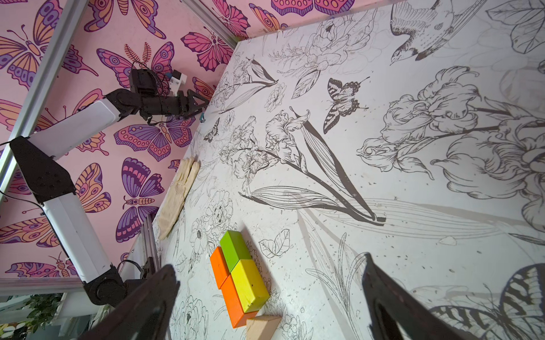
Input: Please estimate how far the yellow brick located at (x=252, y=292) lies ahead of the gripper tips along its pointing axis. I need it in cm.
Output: Approx. 10.4 centimetres.
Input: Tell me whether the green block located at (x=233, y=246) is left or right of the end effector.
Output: Left.
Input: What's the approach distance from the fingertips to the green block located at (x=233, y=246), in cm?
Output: Approx. 17.2 centimetres.
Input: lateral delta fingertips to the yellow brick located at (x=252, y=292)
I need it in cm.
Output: Left 2.2 centimetres.
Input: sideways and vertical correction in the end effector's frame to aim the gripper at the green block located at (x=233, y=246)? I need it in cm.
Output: Left 5.9 centimetres and down 17.0 centimetres.
